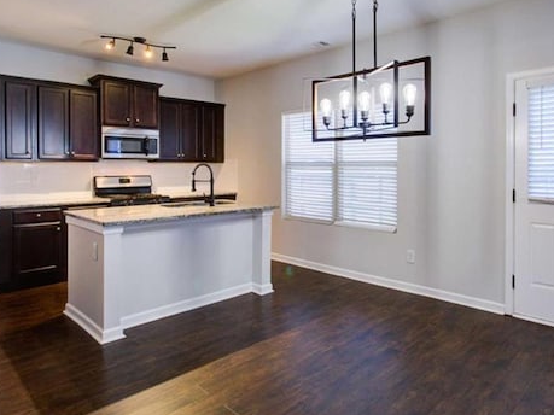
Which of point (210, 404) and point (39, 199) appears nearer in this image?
point (210, 404)

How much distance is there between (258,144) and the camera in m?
6.12

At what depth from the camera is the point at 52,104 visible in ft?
16.6

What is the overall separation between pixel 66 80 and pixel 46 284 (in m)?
2.49

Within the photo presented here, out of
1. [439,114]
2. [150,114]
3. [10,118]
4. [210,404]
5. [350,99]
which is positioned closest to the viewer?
[210,404]

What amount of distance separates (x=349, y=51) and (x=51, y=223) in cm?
389

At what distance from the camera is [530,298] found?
3.46 meters

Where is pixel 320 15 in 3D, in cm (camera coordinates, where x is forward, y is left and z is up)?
(384, -41, 180)

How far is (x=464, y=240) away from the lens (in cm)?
387

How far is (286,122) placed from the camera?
18.7 ft

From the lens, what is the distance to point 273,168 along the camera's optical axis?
19.5 ft

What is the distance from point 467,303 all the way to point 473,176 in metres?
1.20

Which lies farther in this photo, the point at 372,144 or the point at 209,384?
the point at 372,144

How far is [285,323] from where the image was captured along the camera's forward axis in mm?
3549

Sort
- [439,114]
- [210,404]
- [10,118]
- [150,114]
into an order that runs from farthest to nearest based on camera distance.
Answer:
[150,114] → [10,118] → [439,114] → [210,404]

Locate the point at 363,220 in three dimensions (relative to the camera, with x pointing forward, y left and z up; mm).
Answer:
(4828, -1019, -145)

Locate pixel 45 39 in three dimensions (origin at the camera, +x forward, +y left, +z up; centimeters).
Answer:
(481, 255, 187)

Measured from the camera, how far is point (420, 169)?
4.18 metres

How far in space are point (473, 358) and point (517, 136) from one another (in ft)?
6.24

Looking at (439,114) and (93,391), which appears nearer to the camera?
(93,391)

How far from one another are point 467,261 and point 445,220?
0.43 m

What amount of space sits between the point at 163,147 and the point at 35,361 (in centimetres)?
366

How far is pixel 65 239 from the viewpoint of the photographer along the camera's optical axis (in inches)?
197
